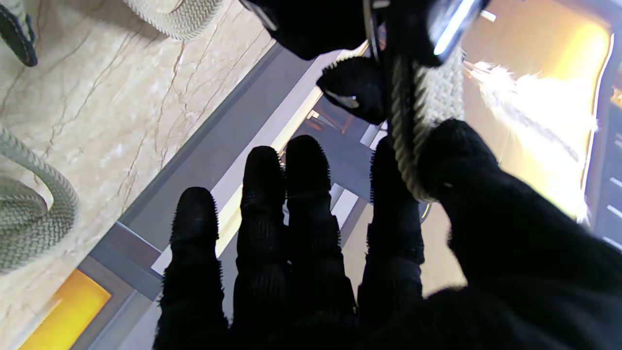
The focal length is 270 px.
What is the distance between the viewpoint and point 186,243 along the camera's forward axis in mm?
109

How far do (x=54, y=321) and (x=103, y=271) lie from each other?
77mm

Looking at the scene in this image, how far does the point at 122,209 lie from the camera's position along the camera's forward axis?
0.38m

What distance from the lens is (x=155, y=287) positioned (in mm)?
360

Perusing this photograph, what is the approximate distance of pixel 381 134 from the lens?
46.5 cm

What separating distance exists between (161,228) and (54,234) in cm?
19.3

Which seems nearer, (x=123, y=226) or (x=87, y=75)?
(x=87, y=75)

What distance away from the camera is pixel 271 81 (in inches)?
19.24

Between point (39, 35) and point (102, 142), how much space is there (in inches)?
4.97

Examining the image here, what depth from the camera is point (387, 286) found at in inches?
3.82

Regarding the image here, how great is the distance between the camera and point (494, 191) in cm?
6.2

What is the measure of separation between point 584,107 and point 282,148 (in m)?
0.67

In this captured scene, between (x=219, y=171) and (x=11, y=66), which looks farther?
(x=219, y=171)

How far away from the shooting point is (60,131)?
0.719 ft

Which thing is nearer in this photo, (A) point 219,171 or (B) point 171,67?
(B) point 171,67

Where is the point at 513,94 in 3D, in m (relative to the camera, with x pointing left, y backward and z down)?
(-0.427, -0.553, -0.169)

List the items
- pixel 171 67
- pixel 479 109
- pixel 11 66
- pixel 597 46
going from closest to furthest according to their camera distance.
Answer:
pixel 11 66 → pixel 171 67 → pixel 479 109 → pixel 597 46

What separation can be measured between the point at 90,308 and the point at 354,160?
42.7 cm

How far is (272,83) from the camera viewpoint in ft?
1.60

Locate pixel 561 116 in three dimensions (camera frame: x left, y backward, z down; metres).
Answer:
(-0.533, -0.555, -0.123)

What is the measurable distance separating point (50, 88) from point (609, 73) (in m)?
1.02

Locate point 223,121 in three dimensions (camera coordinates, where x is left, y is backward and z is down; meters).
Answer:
(0.149, -0.453, -0.091)

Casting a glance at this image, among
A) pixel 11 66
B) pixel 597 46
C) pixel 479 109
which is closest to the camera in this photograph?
pixel 11 66
